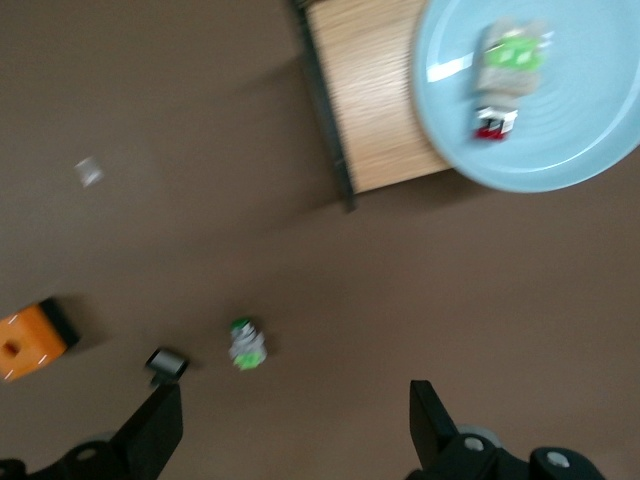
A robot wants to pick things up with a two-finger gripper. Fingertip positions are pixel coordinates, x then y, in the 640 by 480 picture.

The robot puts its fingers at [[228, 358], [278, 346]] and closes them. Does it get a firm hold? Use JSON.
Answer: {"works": true}

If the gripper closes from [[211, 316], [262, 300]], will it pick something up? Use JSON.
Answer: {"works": false, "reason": "misses"}

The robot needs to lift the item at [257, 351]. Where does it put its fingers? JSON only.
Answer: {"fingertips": [[227, 346], [267, 332]]}

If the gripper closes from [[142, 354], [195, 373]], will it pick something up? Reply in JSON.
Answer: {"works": true}

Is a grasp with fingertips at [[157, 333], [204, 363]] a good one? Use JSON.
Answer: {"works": false, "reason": "misses"}

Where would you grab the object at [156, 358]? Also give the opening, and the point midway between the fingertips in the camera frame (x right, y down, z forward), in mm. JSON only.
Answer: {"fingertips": [[147, 345], [192, 378]], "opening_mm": 79, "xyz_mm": [-221, 170, 558]}

